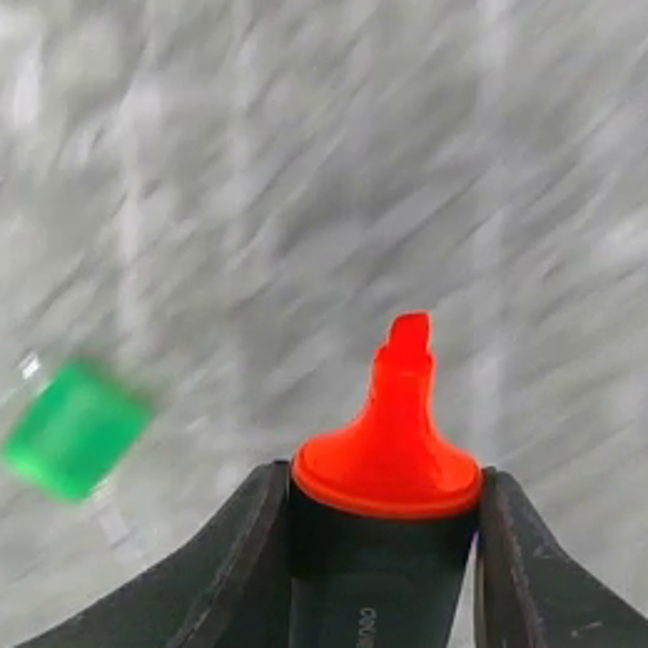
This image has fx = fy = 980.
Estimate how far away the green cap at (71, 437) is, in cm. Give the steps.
True size ≈ 3.3 cm
Endpoints: (36, 485), (113, 381)
Size in the image = sqrt((113 - 36)^2 + (485 - 381)^2) = 129 px
Distance = focal length * true size / size in the image = 980 * 3.3 / 129 = 25.1 cm
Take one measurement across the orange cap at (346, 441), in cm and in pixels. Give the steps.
True size ≈ 2.1 cm
Endpoints: (295, 459), (430, 414)
Size in the image = sqrt((430 - 295)^2 + (459 - 414)^2) = 142 px
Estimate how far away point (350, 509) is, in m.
0.132
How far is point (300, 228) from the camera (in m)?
0.278
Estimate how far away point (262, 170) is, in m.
0.271
